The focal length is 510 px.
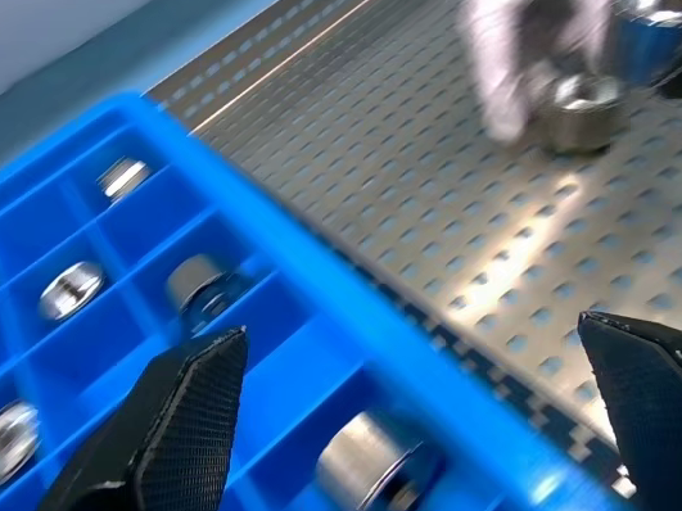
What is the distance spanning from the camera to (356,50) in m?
0.486

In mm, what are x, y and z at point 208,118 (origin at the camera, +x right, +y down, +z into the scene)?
(-129, -134, 506)

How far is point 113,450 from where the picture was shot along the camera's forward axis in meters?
0.063

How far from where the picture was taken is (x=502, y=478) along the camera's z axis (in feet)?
0.395

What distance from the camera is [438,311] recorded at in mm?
272

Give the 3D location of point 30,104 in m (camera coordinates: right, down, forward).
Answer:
(-0.295, -0.144, 0.493)

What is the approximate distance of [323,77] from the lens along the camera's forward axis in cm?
47.9

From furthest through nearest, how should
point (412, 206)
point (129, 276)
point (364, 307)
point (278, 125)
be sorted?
point (278, 125), point (412, 206), point (129, 276), point (364, 307)

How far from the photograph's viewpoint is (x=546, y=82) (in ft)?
0.977

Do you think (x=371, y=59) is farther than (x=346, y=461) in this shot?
Yes

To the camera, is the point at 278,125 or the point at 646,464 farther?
the point at 278,125

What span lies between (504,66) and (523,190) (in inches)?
2.89

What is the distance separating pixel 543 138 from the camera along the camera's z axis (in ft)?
1.044

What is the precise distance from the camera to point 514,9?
0.908ft

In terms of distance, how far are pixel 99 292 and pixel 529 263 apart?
0.214 metres

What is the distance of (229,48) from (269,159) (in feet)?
0.489

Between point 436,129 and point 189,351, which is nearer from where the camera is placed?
point 189,351

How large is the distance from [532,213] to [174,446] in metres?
0.264

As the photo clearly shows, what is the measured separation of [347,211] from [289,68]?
0.737 ft

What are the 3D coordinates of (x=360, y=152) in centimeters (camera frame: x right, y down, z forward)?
(1.6, -8.0, 39.5)

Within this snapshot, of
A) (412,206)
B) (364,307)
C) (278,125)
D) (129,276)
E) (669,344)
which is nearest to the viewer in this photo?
(669,344)

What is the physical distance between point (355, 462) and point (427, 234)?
0.174 metres

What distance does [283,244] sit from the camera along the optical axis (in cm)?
18.8
